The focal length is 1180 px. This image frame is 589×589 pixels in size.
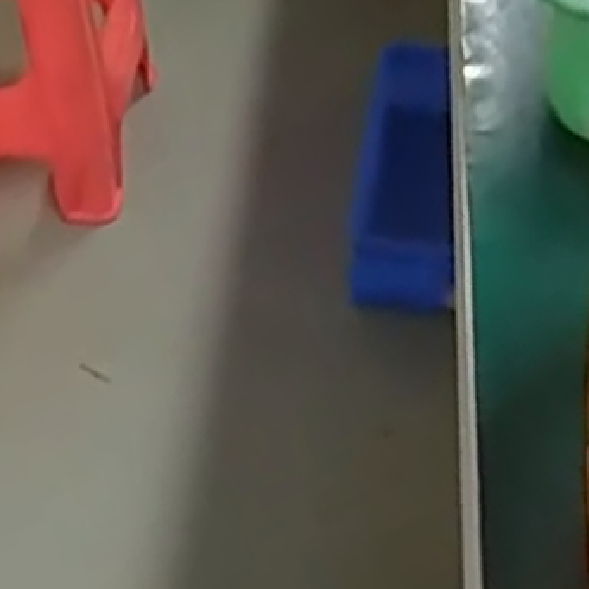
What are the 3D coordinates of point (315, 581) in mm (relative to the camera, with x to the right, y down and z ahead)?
(20, 289, 1200)

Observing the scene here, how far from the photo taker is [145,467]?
4.222ft

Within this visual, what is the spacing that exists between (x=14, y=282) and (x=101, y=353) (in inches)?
7.09

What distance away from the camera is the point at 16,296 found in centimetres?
149.4

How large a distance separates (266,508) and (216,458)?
8.1 cm

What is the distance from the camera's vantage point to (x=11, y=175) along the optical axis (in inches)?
60.88

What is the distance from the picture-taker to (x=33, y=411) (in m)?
1.351

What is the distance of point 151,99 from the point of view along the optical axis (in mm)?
1706

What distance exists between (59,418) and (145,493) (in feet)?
0.486

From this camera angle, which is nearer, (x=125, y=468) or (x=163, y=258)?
(x=125, y=468)

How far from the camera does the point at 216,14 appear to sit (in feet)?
5.570

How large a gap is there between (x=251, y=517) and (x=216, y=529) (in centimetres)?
3.9

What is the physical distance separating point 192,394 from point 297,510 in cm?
19.2

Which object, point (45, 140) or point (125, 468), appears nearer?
point (125, 468)

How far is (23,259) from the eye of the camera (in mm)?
1522

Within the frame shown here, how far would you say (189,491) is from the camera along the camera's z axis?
4.156 feet

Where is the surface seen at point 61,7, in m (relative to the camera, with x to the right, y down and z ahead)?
(-0.269, -0.331, 1.351)

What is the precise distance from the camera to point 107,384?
136.0 cm

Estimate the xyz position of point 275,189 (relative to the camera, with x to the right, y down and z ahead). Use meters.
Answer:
(-0.025, -0.133, 1.495)

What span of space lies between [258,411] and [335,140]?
15.30 inches
